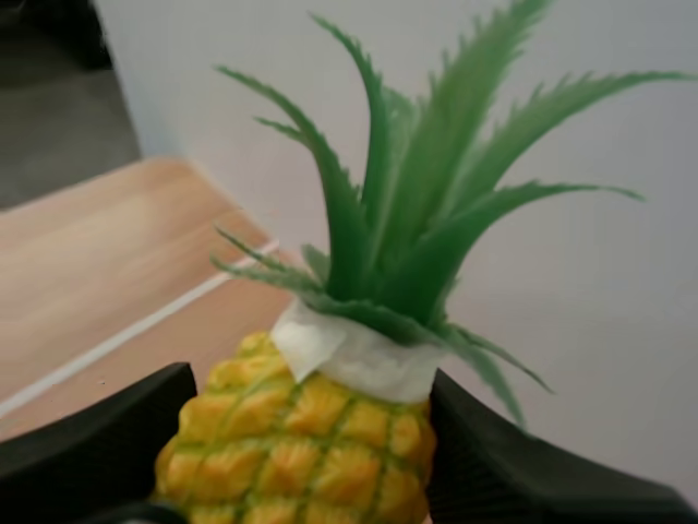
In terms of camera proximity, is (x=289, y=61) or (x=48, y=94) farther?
(x=48, y=94)

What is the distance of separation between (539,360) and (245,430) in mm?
283

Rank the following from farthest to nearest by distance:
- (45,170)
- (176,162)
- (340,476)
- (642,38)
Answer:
(45,170) → (176,162) → (642,38) → (340,476)

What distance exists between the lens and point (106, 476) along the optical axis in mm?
80

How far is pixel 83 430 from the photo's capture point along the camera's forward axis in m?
0.075

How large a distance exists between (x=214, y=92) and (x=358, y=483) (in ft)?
1.437

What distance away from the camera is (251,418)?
0.075 meters

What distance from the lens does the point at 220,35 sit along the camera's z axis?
0.369 meters

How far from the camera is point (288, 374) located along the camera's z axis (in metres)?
0.082

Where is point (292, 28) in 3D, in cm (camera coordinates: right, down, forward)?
(-4.3, -17.3, 30.6)

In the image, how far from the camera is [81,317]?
0.402 m

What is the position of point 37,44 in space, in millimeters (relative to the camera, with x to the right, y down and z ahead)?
(-1403, -993, 1873)

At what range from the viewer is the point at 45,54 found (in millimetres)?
1842

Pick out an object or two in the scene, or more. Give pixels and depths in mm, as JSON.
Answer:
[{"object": "pineapple", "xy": [300, 443], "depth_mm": 72}]

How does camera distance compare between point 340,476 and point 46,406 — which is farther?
point 46,406

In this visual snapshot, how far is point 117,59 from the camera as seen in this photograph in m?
0.548

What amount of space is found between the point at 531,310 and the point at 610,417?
0.091 meters

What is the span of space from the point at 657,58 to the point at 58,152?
70.23 inches
